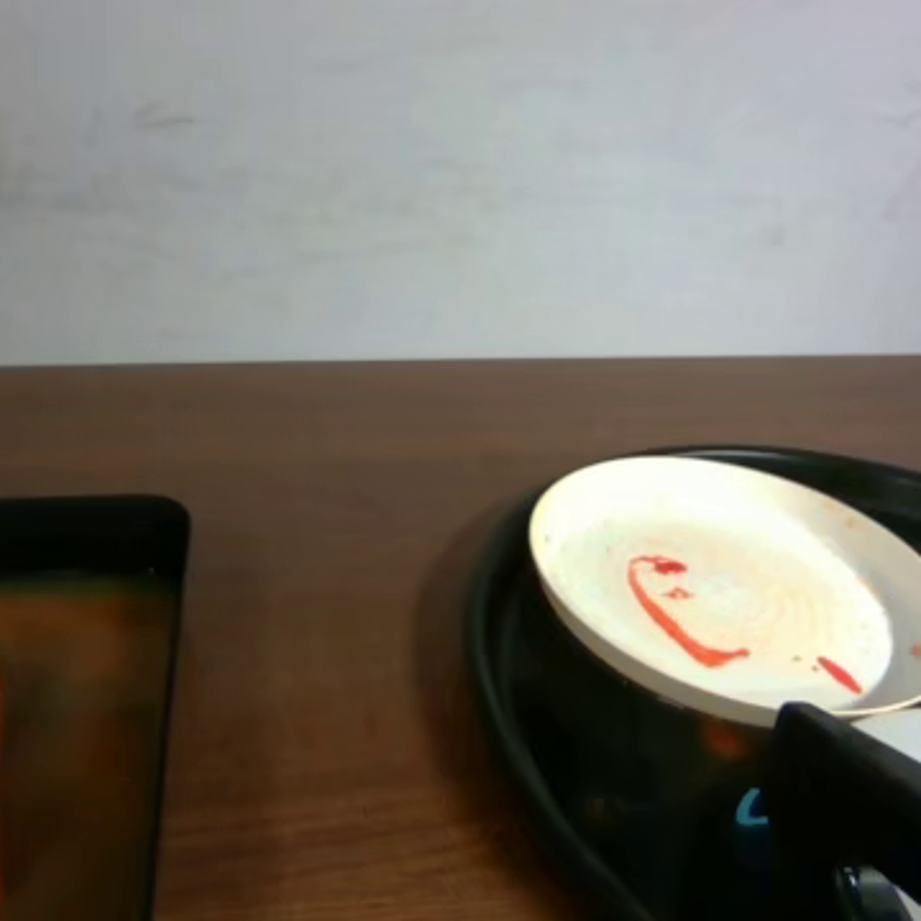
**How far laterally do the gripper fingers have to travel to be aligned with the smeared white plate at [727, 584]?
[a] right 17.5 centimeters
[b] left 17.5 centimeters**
a

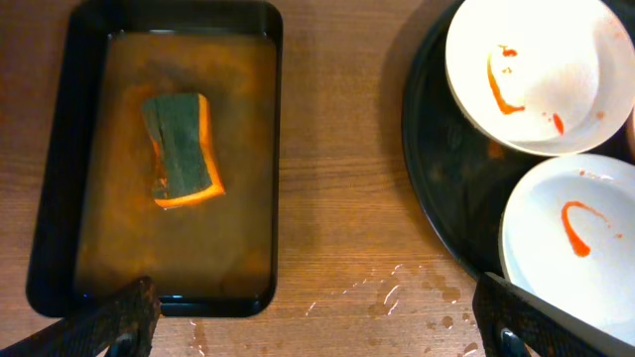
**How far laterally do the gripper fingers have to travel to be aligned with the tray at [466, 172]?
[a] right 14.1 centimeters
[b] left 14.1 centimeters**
a

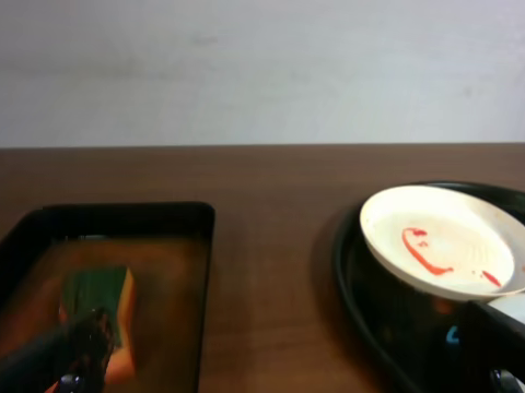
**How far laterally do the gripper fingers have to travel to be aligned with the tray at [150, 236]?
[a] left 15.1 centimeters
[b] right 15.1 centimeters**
a

